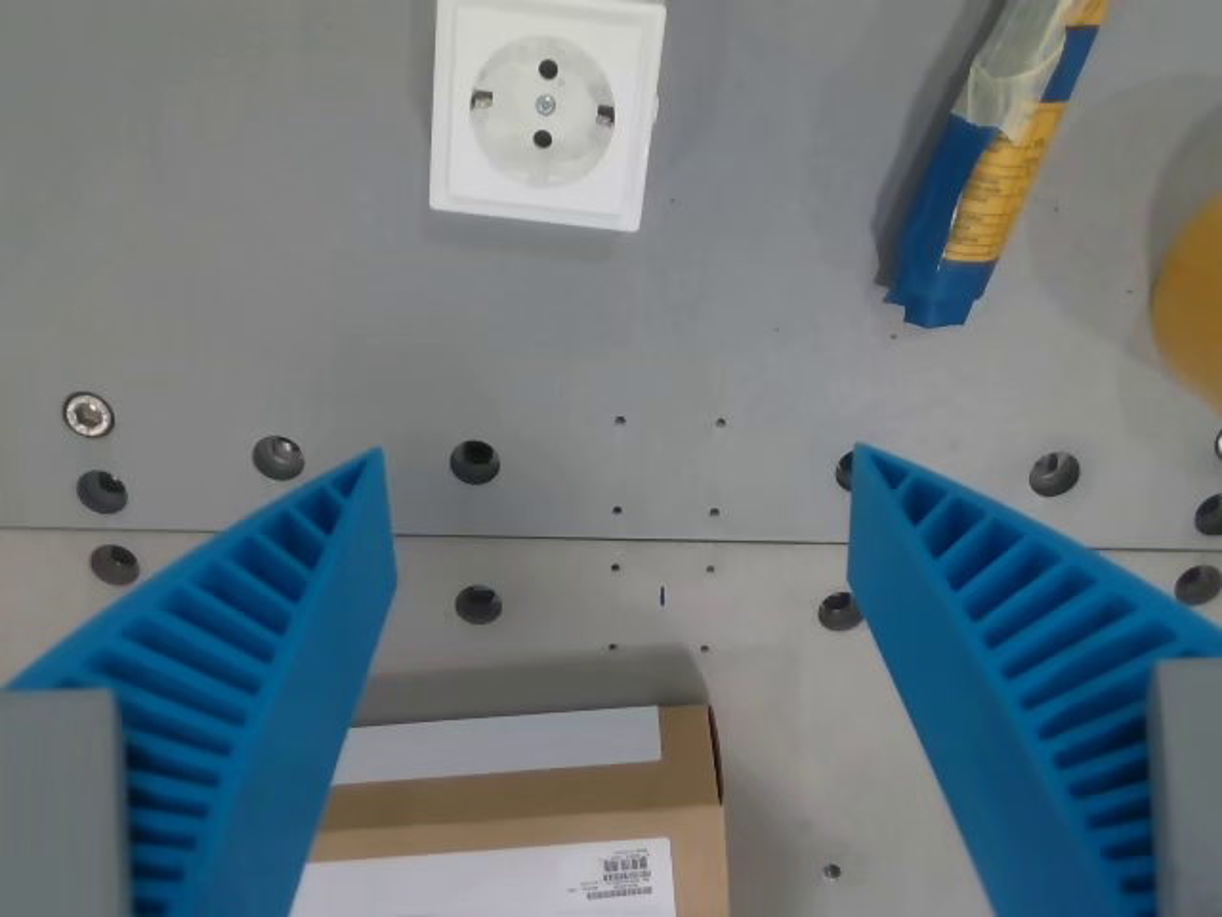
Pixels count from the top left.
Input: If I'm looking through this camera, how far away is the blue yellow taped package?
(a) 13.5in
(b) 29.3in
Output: a
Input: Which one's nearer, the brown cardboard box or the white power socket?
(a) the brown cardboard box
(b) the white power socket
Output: b
